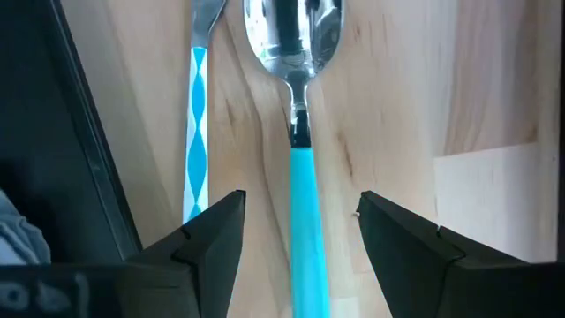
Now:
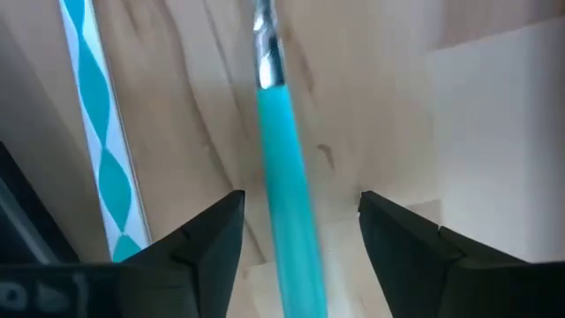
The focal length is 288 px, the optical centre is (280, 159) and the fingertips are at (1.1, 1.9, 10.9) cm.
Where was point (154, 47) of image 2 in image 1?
[242, 135]
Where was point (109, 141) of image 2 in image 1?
[199, 200]
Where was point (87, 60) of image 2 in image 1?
[198, 143]
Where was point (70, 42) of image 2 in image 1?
[188, 133]
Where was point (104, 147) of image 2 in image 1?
[196, 204]
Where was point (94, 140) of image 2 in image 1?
[189, 199]
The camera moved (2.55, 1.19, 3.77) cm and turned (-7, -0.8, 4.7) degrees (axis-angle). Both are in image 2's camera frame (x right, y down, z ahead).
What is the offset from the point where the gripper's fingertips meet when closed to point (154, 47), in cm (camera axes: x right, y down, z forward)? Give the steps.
Match in image 1: (242, 135)
Lens distortion: small
With the camera's turn undone = (242, 135) rotated by (7, 0.8, -4.7) degrees = (242, 102)
Shift in x = 242 - 154 = 88 px
Pixels from centre = 242 - 280 = -38 px
Depth = (focal length * move right - pixels from centre * move ahead) / shift = (288 * 2.55 - (-38) * 3.77) / 88 = (734.4 - (-143.26)) / 88 = 877.66 / 88 = 10.0 cm
Right of the camera = (x - centre x) * depth / focal length = (154 - 280) * 10.0 / 288 = -4.4 cm
Down from the camera = (y - centre y) * depth / focal length = (47 - 159) * 10.0 / 288 = -3.9 cm
Offset = (right, down, depth) - fingertips = (-4.4, -3.9, 10.0) - (1.1, 1.9, 10.9) = (-5.5, -5.8, -0.9) cm
Would closing now pinch that exact spot? no
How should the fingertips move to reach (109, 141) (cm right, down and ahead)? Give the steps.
Match in image 1: (199, 200)
Lens distortion: small
With the camera's turn undone = (199, 200) rotated by (7, 0.8, -4.7) degrees = (206, 171)
Shift in x = 206 - 109 = 97 px
Pixels from centre = 206 - 280 = -74 px
Depth = (focal length * move right - pixels from centre * move ahead) / shift = (288 * 2.55 - (-74) * 3.77) / 97 = (734.4 - (-278.98)) / 97 = 1013.38 / 97 = 10.4 cm
Right of the camera = (x - centre x) * depth / focal length = (109 - 280) * 10.4 / 288 = -6.2 cm
Down from the camera = (y - centre y) * depth / focal length = (141 - 159) * 10.4 / 288 = -0.7 cm
Offset = (right, down, depth) - fingertips = (-6.2, -0.7, 10.4) - (1.1, 1.9, 10.9) = (-7.3, -2.6, -0.5) cm
Would closing now pinch that exact spot? no
